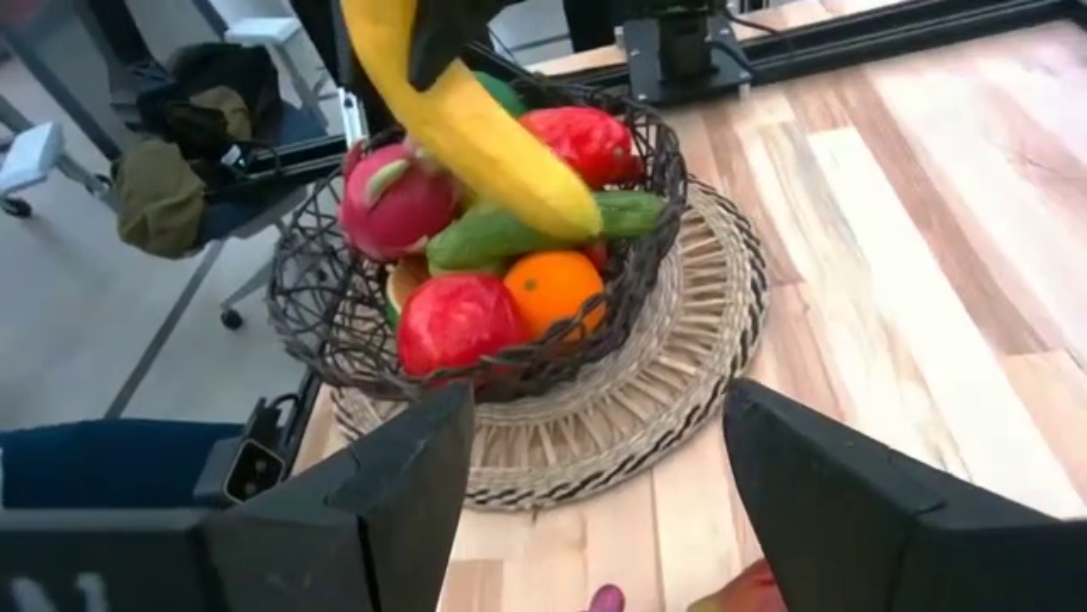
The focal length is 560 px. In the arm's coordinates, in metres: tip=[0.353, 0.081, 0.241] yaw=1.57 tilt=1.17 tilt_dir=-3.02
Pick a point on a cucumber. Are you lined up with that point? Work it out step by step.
Cucumber: pixel (529, 230)
Where the gripper would land, going straight down: below the image
Error right in the image ≈ -0.058 m
Error up in the image ≈ 0.228 m
Image right, in the arm's axes = (cos(yaw), sin(yaw)) = (cos(1.57), sin(1.57)) = (0.001, 1.000)
Image up, in the arm's axes = (-sin(yaw), cos(yaw)) = (-1.000, 0.001)
Move = error right × image right + error up × image up = -0.058 × (0.001, 1.000) + 0.228 × (-1.000, 0.001) = (-0.228, -0.058) m
Target = tip + move = (0.353, 0.081) + (-0.228, -0.058) = (0.125, 0.023) m
Distance to move = √((-0.228)² + (-0.058)²) = 0.235 m
Lined up (within 0.02 m)? 0.235 ≥ 0.02, so no
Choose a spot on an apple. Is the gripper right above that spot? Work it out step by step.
Apple: pixel (454, 323)
Where the gripper would land, going straight down: below the image
Error right in the image ≈ -0.104 m
Error up in the image ≈ 0.163 m
Image right, in the arm's axes = (cos(yaw), sin(yaw)) = (cos(1.57), sin(1.57)) = (0.001, 1.000)
Image up, in the arm's axes = (-sin(yaw), cos(yaw)) = (-1.000, 0.001)
Move = error right × image right + error up × image up = -0.104 × (0.001, 1.000) + 0.163 × (-1.000, 0.001) = (-0.163, -0.104) m
Target = tip + move = (0.353, 0.081) + (-0.163, -0.104) = (0.190, -0.023) m
Distance to move = √((-0.163)² + (-0.104)²) = 0.193 m
Lined up (within 0.02 m)? 0.193 ≥ 0.02, so no
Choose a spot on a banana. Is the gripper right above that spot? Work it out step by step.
Banana: pixel (467, 118)
Where the gripper would land, going straight down: below the image
Error right in the image ≈ -0.061 m
Error up in the image ≈ 0.203 m
Image right, in the arm's axes = (cos(yaw), sin(yaw)) = (cos(1.57), sin(1.57)) = (0.001, 1.000)
Image up, in the arm's axes = (-sin(yaw), cos(yaw)) = (-1.000, 0.001)
Move = error right × image right + error up × image up = -0.061 × (0.001, 1.000) + 0.203 × (-1.000, 0.001) = (-0.203, -0.061) m
Target = tip + move = (0.353, 0.081) + (-0.203, -0.061) = (0.150, 0.020) m
Distance to move = √((-0.203)² + (-0.061)²) = 0.212 m
Lined up (within 0.02 m)? 0.212 ≥ 0.02, so no
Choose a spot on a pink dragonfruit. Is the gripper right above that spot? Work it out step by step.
Pink dragonfruit: pixel (394, 201)
Where the gripper would land, going straight down: below the image
Error right in the image ≈ -0.162 m
Error up in the image ≈ 0.288 m
Image right, in the arm's axes = (cos(yaw), sin(yaw)) = (cos(1.57), sin(1.57)) = (0.001, 1.000)
Image up, in the arm's axes = (-sin(yaw), cos(yaw)) = (-1.000, 0.001)
Move = error right × image right + error up × image up = -0.162 × (0.001, 1.000) + 0.288 × (-1.000, 0.001) = (-0.288, -0.162) m
Target = tip + move = (0.353, 0.081) + (-0.288, -0.162) = (0.065, -0.081) m
Distance to move = √((-0.288)² + (-0.162)²) = 0.330 m
Lined up (within 0.02 m)? 0.330 ≥ 0.02, so no
